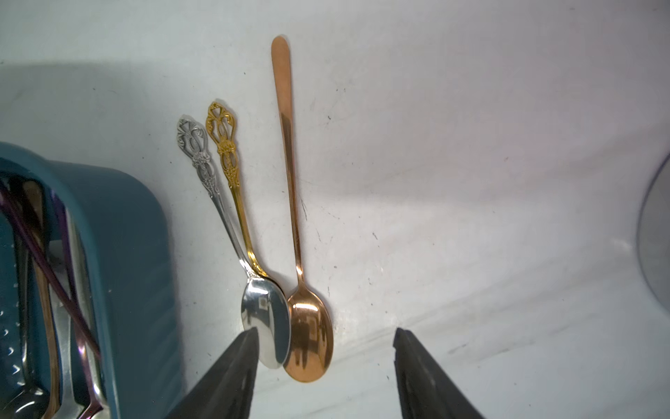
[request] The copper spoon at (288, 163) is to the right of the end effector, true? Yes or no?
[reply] no
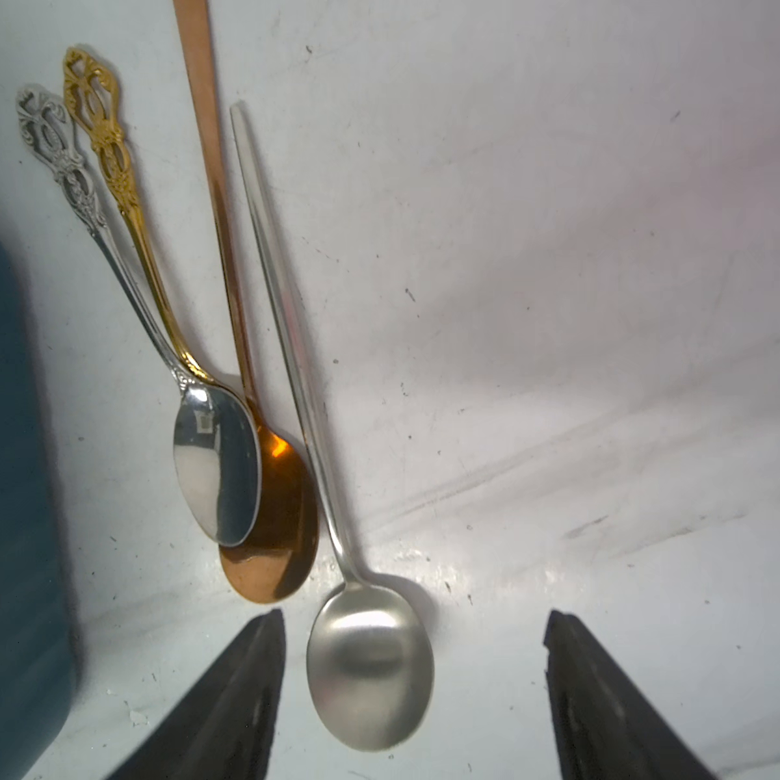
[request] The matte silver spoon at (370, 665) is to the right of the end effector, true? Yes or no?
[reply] no
